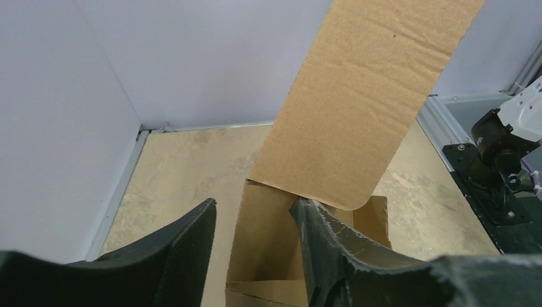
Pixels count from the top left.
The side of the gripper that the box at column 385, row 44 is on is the right.
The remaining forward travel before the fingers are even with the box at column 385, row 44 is 3.3 cm.
